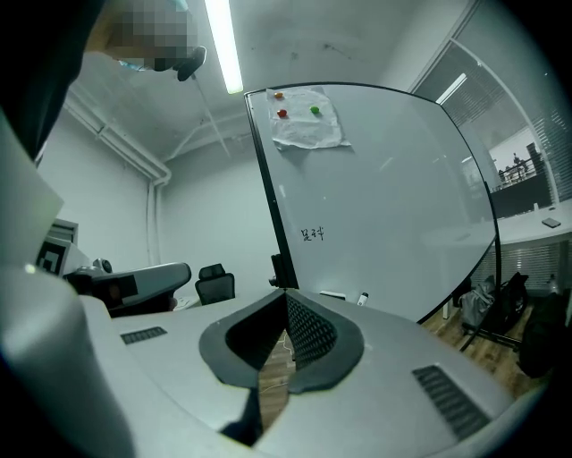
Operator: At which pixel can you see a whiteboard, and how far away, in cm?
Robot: (385, 206), 29 cm
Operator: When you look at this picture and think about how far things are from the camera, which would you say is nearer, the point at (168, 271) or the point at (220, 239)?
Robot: the point at (168, 271)
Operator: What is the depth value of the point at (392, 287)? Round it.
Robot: around 25 cm
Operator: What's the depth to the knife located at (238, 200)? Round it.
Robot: can't see any knife
